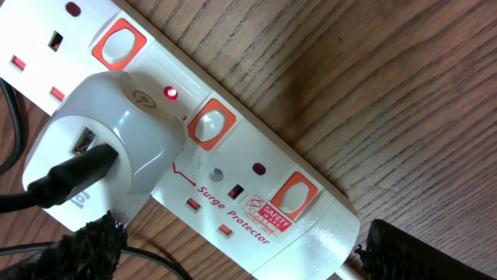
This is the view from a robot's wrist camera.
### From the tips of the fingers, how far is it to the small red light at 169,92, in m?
Close to 0.069 metres.

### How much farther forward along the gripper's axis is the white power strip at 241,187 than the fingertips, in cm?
About 3.1 centimetres.

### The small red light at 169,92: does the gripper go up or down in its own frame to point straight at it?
You'd move up.

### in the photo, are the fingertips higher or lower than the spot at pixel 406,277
In the photo, the fingertips appear higher than the spot at pixel 406,277.

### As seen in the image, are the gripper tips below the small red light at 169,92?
Yes.

